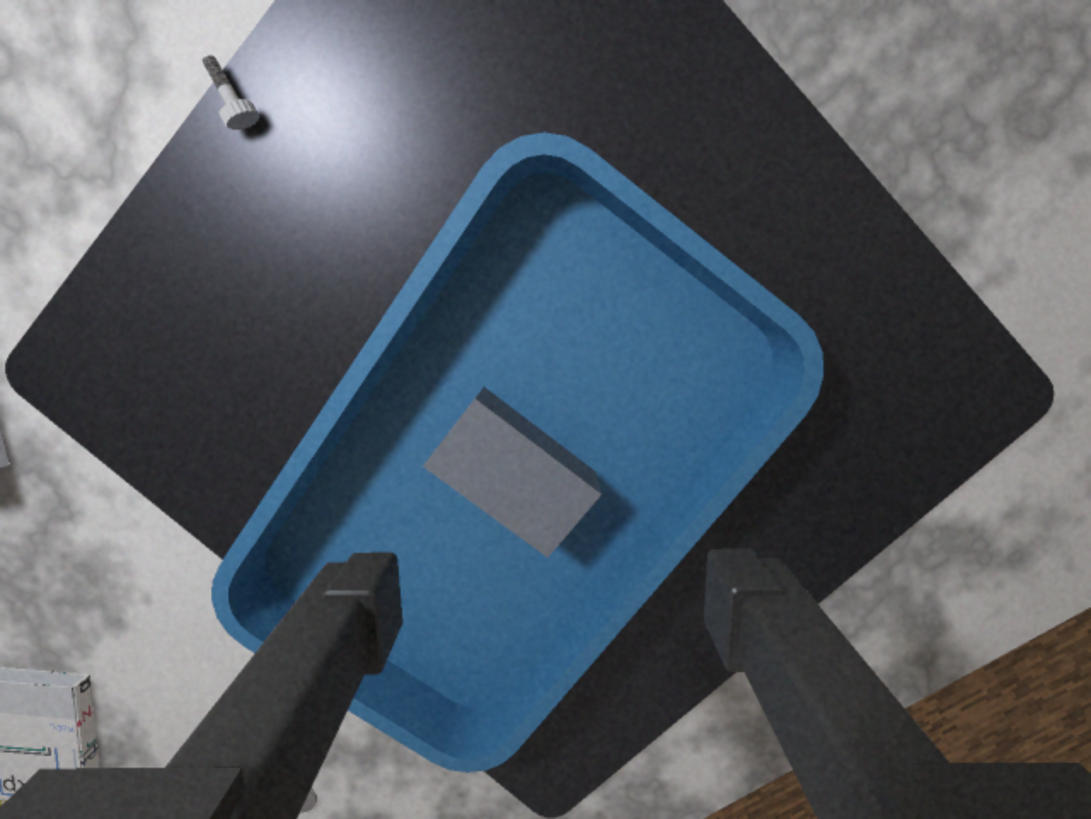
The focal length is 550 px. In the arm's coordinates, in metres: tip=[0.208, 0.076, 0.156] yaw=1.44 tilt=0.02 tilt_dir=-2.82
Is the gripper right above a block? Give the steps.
Block: pixel (515, 473)
Spot straight below the gripper: (553, 425)
Gap right in the image ≈ -0.016 m
Gap up in the image ≈ -0.013 m
Image right, in the arm's axes = (cos(yaw), sin(yaw)) = (cos(1.44), sin(1.44)) = (0.130, 0.991)
Image up, in the arm's axes = (-sin(yaw), cos(yaw)) = (-0.991, 0.130)
Move = gap right × image right + gap up × image up = -0.016 × (0.130, 0.991) + (-0.013) × (-0.991, 0.130) = (0.011, -0.018) m
Target = tip + move = (0.208, 0.076) + (0.011, -0.018) = (0.219, 0.058) m
Length of the move = √(0.011² + (-0.018)²) = 0.021 m
Lined up (within 0.02 m)? 0.021 ≥ 0.02, so no
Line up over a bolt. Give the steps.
Bolt: pixel (234, 108)
Spot straight below the gripper: (553, 425)
Gap right in the image ≈ -0.131 m
Gap up in the image ≈ 0.139 m
Image right, in the arm's axes = (cos(yaw), sin(yaw)) = (cos(1.44), sin(1.44)) = (0.130, 0.991)
Image up, in the arm's axes = (-sin(yaw), cos(yaw)) = (-0.991, 0.130)
Move = gap right × image right + gap up × image up = -0.131 × (0.130, 0.991) + 0.139 × (-0.991, 0.130) = (-0.155, -0.112) m
Target = tip + move = (0.208, 0.076) + (-0.155, -0.112) = (0.053, -0.036) m
Length of the move = √((-0.155)² + (-0.112)²) = 0.191 m
Lined up before the move (within 0.02 m)? 0.191 ≥ 0.02, so no
